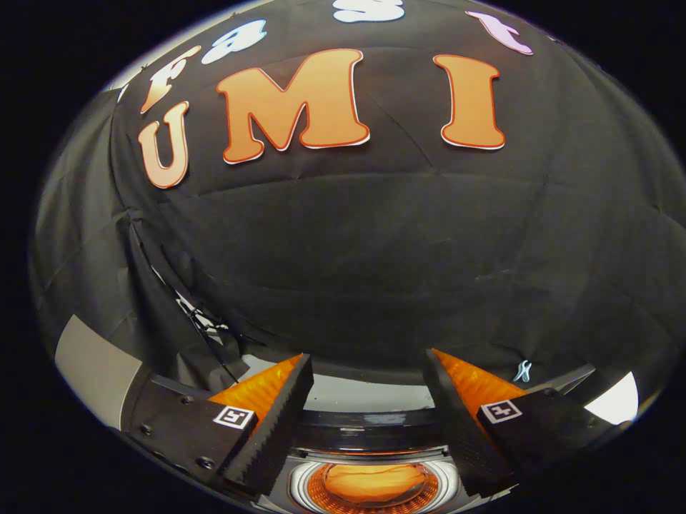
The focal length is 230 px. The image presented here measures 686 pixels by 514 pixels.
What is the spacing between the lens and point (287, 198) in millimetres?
591

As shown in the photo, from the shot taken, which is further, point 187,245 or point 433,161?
point 187,245

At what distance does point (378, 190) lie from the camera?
0.557 meters

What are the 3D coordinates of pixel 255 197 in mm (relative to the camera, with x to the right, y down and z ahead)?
(-249, -191, 596)

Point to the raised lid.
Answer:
(367,432)

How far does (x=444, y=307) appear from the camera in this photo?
2.407 feet

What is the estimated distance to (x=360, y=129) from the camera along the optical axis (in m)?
0.472

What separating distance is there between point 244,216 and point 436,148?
0.576 m

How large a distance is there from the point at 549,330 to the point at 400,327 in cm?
70.7

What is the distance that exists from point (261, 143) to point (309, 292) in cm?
55.8

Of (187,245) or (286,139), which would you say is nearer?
(286,139)

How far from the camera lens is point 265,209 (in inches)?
24.21

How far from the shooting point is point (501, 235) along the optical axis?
0.575m

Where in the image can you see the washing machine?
(370, 492)

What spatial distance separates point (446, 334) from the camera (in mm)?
800

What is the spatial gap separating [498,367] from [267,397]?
126.2cm

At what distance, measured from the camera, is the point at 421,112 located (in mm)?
430

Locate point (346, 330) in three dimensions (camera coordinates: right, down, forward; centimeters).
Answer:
(1.1, 33.4, 86.7)
